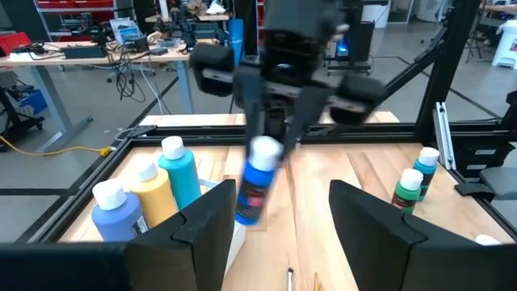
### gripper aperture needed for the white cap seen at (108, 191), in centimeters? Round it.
3 centimeters

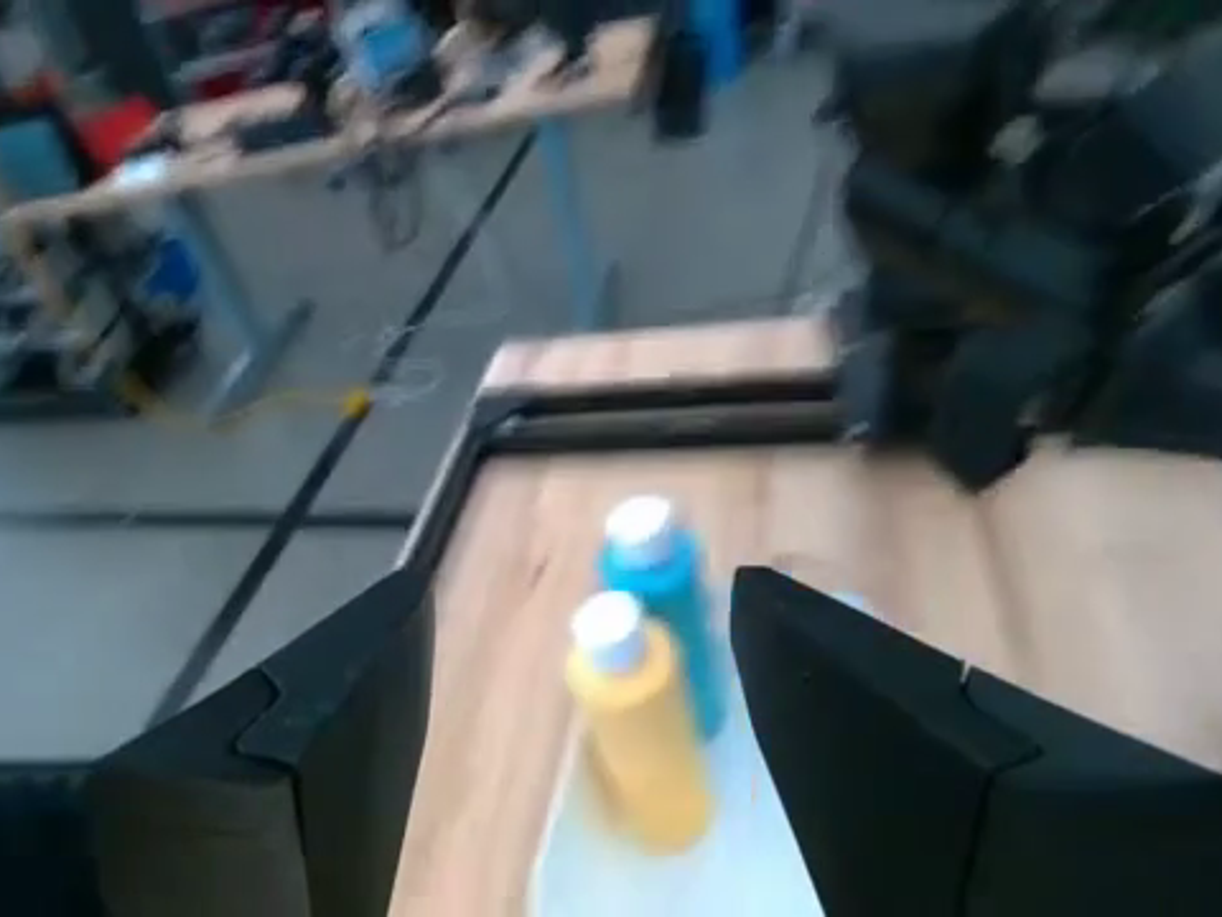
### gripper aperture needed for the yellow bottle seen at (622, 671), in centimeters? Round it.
5 centimeters

